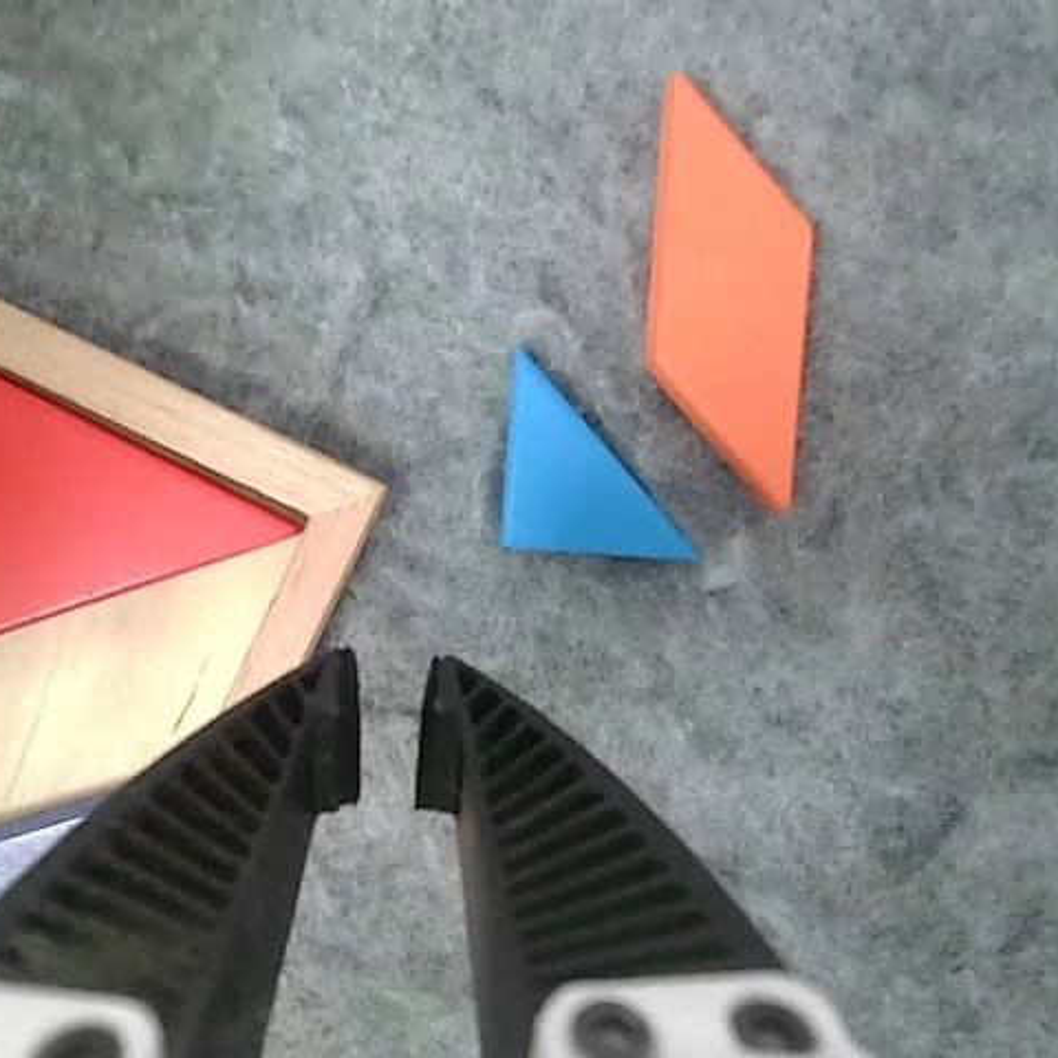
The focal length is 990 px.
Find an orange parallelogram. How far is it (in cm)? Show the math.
Pixel: (730, 287)
Edges: (652, 287), (808, 299)
Size in the image = √((808 − 652)² + (299 − 287)²) = 156 px
Real size ≈ 2.6 cm
Depth = focal length × real size ÷ size in the image = 990 × 2.6 ÷ 156 = 16.5 cm
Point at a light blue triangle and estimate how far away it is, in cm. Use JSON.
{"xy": [576, 488], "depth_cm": 16.9}
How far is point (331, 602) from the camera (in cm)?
17.4
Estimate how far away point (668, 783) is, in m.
0.179
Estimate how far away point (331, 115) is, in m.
0.176
